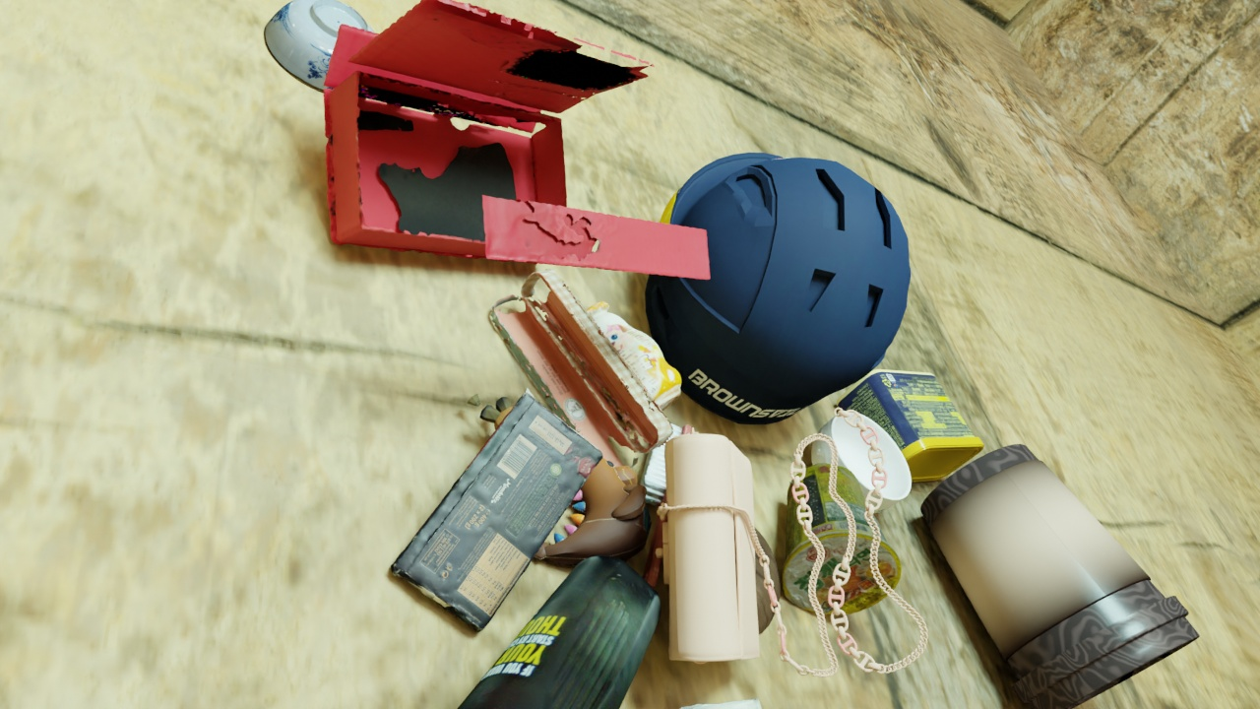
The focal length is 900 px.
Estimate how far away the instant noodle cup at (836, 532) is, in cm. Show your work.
Edges: (844, 468), (845, 611)
True size parallel to the image plane ≈ 12.7 cm
Size in pixels = √((845 - 844)² + (611 - 468)²) = 143 px
Distance = focal length · true size / size in pixels = 900 · 12.7 / 143 = 79.9 cm
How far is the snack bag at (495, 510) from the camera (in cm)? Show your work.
Edges: (569, 425), (435, 599)
True size parallel to the image plane ≈ 14.9 cm
Size in pixels = √((569 - 435)² + (599 - 425)²) = 220 px
Distance = focal length · true size / size in pixels = 900 · 14.9 / 220 = 61.0 cm
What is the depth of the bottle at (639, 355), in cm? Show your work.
Edges: (601, 301), (675, 398)
True size parallel to the image plane ≈ 10.7 cm
Size in pixels = √((675 - 601)² + (398 - 301)²) = 122 px
Distance = focal length · true size / size in pixels = 900 · 10.7 / 122 = 78.9 cm
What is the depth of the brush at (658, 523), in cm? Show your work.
Edges: (686, 424), (649, 585)
True size parallel to the image plane ≈ 13.5 cm
Size in pixels = √((686 - 649)² + (585 - 424)²) = 165 px
Distance = focal length · true size / size in pixels = 900 · 13.5 / 165 = 73.6 cm
